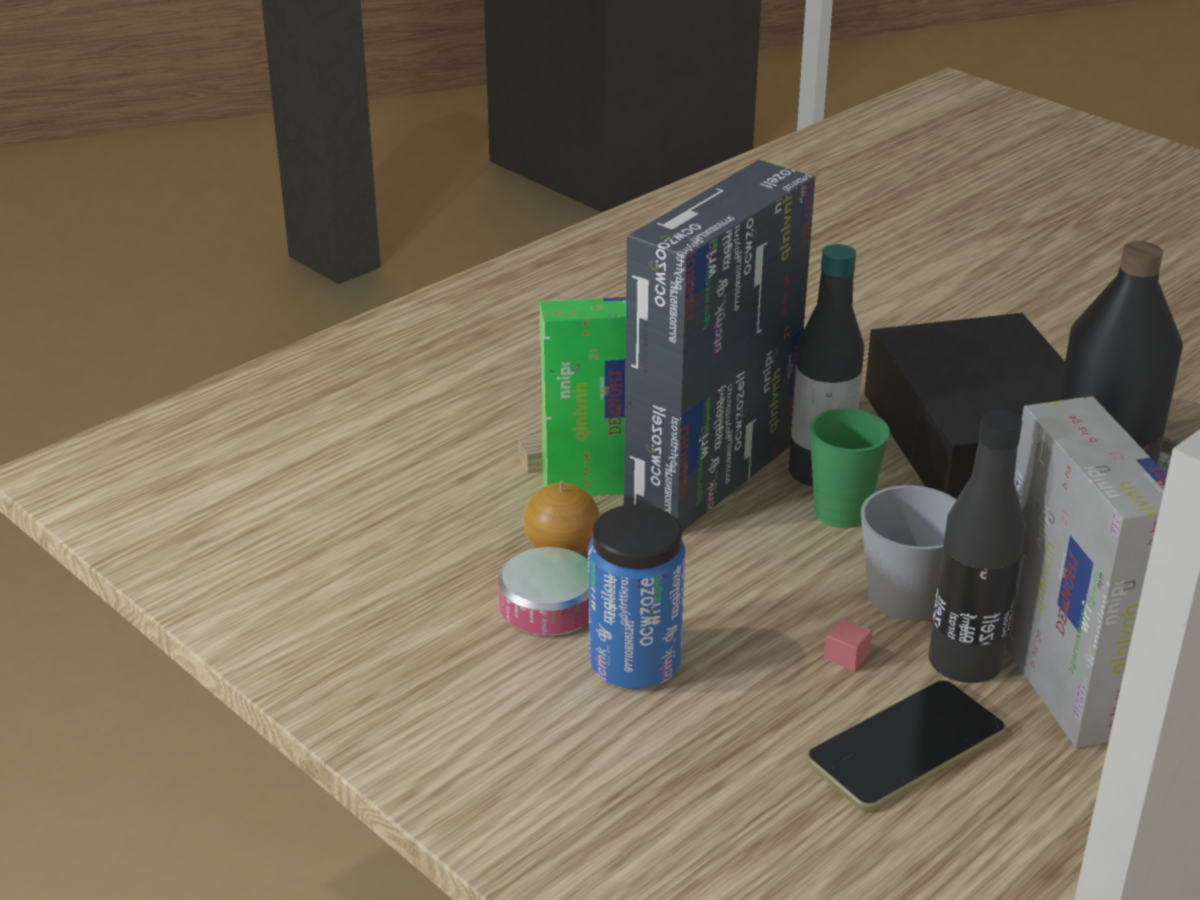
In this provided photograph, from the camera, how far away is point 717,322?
58.76 inches

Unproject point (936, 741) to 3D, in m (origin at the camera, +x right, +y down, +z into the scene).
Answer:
(0.257, 0.223, 1.335)

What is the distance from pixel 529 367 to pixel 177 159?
237.3cm

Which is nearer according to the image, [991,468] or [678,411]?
[991,468]

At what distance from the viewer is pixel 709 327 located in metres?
1.484

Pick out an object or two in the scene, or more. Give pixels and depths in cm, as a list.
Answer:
- can (545, 591): 144.6 cm
- jar (636, 596): 133.8 cm

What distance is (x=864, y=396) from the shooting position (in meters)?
1.769

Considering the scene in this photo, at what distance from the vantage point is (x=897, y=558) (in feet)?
4.680

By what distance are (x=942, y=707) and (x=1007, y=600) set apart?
98 millimetres

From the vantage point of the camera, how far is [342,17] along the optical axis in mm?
3189

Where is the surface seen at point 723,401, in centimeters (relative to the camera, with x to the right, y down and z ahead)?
(11.0, -4.3, 155.0)

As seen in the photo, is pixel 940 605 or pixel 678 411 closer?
pixel 940 605

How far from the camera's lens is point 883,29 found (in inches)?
181.94

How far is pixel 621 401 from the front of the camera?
156.7 centimetres

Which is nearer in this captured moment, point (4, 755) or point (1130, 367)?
point (1130, 367)

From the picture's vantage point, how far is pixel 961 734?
52.83 inches

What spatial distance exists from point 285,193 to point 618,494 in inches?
79.32

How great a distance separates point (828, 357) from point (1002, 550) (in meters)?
0.294
